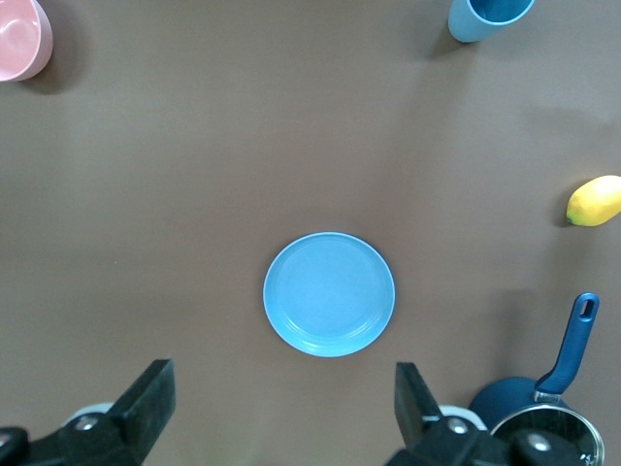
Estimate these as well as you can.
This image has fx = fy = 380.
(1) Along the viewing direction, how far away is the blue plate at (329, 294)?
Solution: 586 mm
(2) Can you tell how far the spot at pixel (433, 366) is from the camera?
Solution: 605 mm
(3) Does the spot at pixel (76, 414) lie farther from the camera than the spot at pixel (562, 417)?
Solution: Yes
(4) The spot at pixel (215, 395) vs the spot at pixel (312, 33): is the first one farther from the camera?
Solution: Yes
